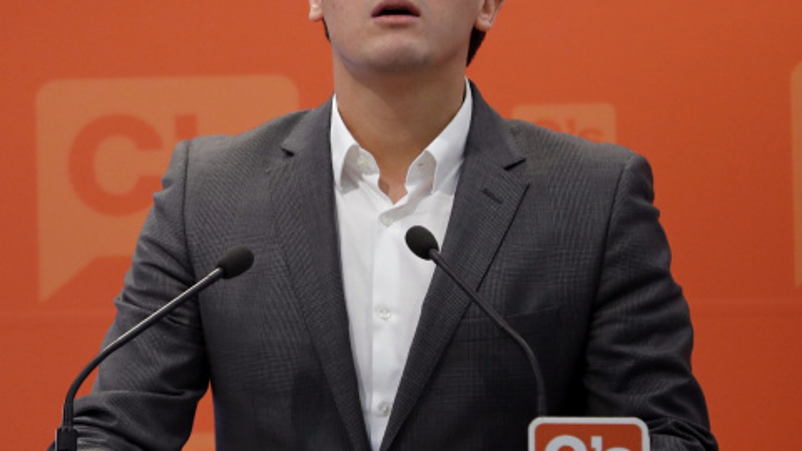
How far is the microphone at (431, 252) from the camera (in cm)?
398.7
